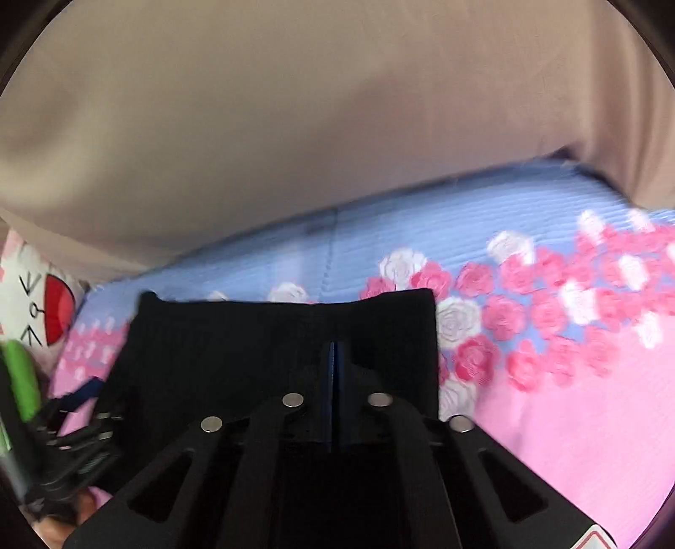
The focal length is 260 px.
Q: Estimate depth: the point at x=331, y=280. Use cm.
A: 21.6 centimeters.
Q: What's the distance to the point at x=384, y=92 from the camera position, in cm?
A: 11.7 centimeters.
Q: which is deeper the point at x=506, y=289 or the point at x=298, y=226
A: The point at x=298, y=226.
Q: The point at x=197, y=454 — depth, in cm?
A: 5.1 centimeters.
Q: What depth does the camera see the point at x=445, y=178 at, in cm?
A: 22.6 centimeters.
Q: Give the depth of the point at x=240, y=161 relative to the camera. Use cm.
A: 15.6 centimeters.
